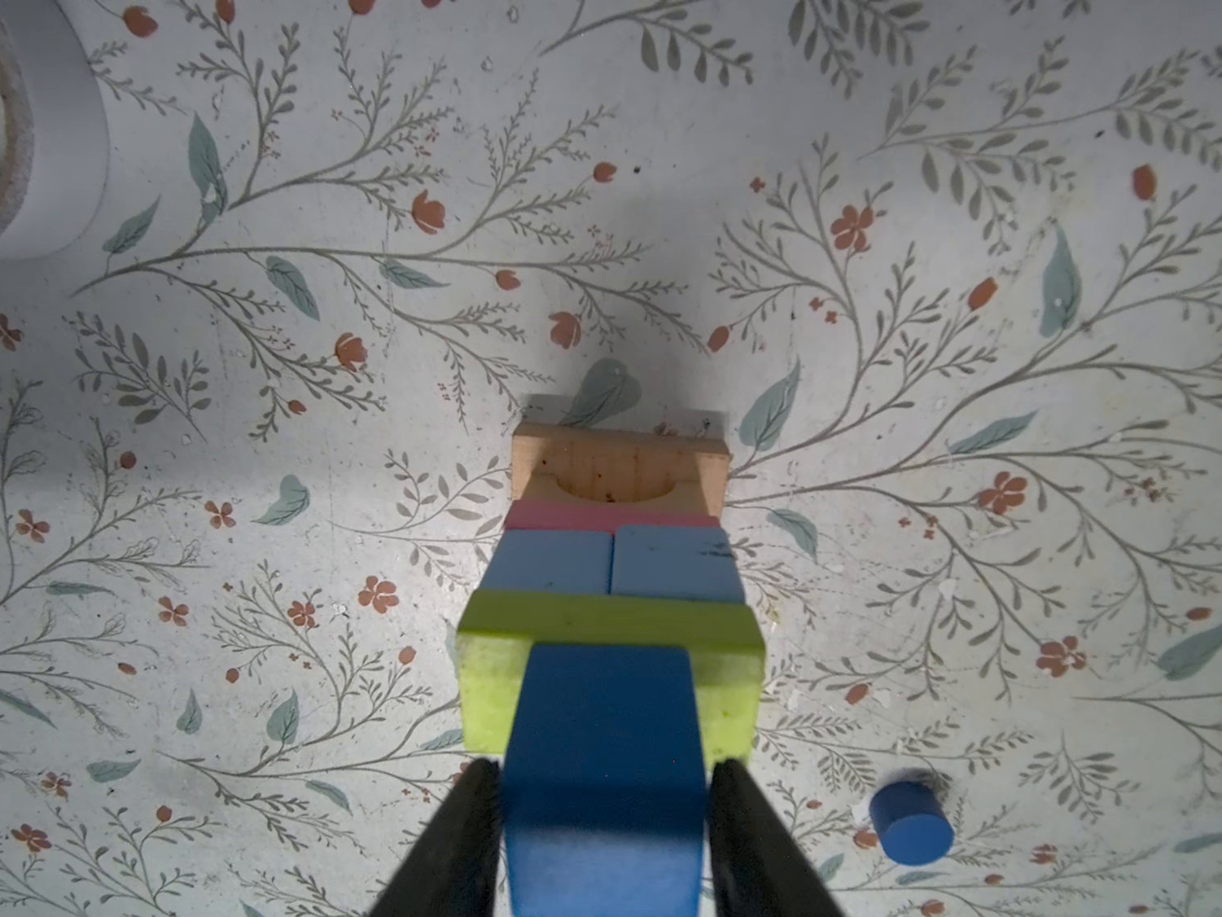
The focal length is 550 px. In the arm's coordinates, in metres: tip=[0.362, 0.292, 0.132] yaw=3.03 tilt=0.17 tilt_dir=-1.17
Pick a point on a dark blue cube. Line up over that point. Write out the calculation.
Dark blue cube: at (606, 727)
Going straight down, the gripper lands at: (600, 789)
Offset right in the picture ≈ 0.001 m
Offset up in the picture ≈ 0.015 m
Picture right, in the arm's axes = (cos(yaw), sin(yaw)) = (cos(3.03), sin(3.03)) = (-0.994, 0.111)
Picture up, in the arm's axes = (-sin(yaw), cos(yaw)) = (-0.111, -0.994)
Move = offset right * picture right + offset up * picture up = 0.001 * (-0.994, 0.111) + 0.015 * (-0.111, -0.994) = (-0.003, -0.015) m
Target = tip + move = (0.362, 0.292) + (-0.003, -0.015) = (0.359, 0.277) m
Length of the move = sqrt((-0.003)^2 + (-0.015)^2) = 0.015 m
Lined up before the move (within 0.02 m)? 0.015 < 0.02, so yes
